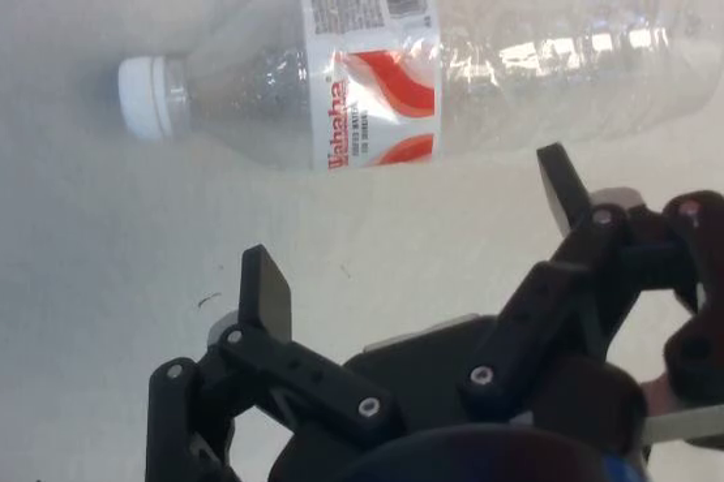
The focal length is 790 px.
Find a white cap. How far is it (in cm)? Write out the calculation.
Location: (142, 91)
Edges: (140, 57), (148, 140)
Size in the image = √((148 - 140)² + (140 - 57)²) = 83 px
Real size ≈ 3.1 cm
Distance from the camera = focal length · real size / size in the image = 790 · 3.1 / 83 = 29.5 cm
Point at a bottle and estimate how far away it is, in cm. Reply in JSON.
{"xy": [301, 84], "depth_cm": 29.0}
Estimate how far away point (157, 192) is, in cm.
38.9
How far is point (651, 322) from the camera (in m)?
0.483
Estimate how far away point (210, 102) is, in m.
0.305
